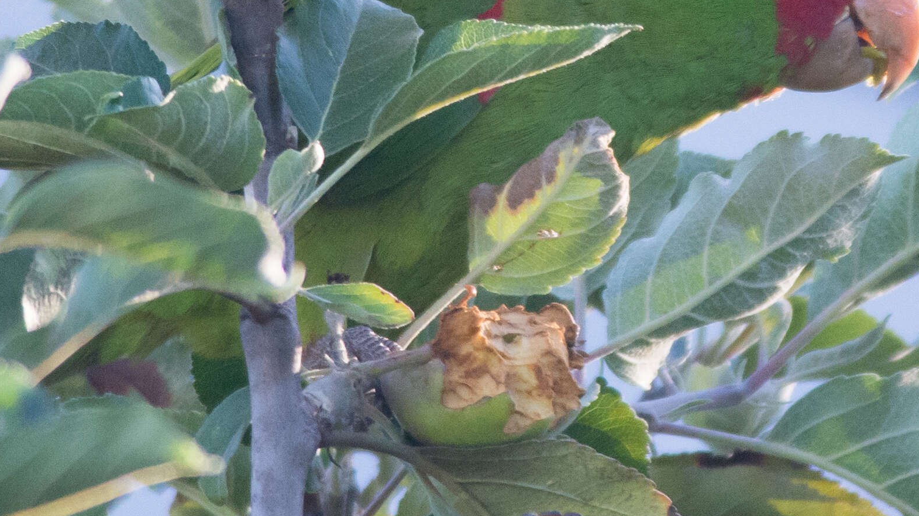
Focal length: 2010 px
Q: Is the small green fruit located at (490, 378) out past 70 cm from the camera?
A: No.
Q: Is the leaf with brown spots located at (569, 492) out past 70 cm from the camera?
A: No.
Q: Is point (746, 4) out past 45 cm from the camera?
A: Yes.
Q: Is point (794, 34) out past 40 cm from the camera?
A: Yes.
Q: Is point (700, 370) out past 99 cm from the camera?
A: No.
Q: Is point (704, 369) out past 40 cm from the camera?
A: Yes.
